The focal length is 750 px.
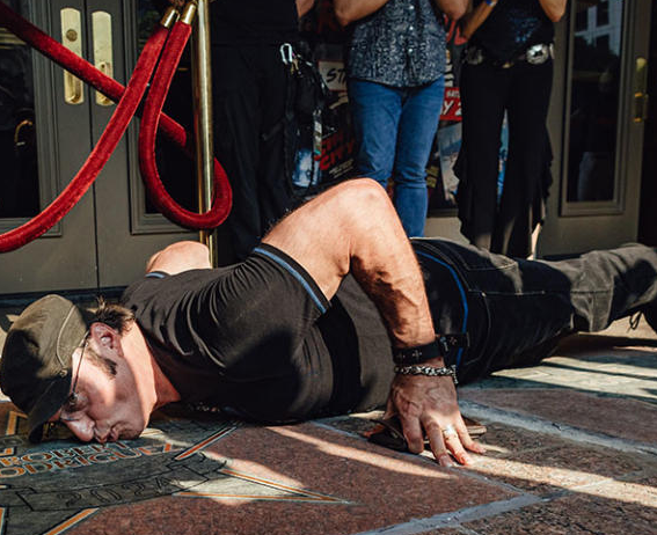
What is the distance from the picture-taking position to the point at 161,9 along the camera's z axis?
4.46 m

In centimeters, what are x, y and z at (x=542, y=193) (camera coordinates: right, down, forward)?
(117, -41, 425)

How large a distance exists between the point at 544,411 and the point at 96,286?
9.69ft

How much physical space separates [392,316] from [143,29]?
10.5ft

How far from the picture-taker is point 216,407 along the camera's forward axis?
84.6 inches

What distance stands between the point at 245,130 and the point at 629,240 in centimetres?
419

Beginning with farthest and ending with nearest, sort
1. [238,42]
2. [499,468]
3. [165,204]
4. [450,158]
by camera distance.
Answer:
[450,158]
[238,42]
[165,204]
[499,468]

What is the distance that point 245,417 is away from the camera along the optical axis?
2.16m

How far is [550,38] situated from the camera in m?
4.05

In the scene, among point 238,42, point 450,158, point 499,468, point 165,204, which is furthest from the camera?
point 450,158

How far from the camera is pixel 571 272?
2.65 m

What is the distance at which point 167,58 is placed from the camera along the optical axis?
103 inches

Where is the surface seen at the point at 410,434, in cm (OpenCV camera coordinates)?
(20, 42, 191)

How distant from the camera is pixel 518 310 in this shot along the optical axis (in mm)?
2475

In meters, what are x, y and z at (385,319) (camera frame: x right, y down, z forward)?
(0.15, 0.14, 1.99)

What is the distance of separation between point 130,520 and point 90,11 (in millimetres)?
3572

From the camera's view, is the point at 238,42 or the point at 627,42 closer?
the point at 238,42

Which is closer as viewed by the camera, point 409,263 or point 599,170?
point 409,263

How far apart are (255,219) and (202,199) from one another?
35.0 inches

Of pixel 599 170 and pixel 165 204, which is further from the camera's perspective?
pixel 599 170

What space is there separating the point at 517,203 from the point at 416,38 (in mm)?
1056

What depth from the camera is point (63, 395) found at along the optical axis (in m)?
1.82

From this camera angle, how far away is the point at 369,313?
2.20 m
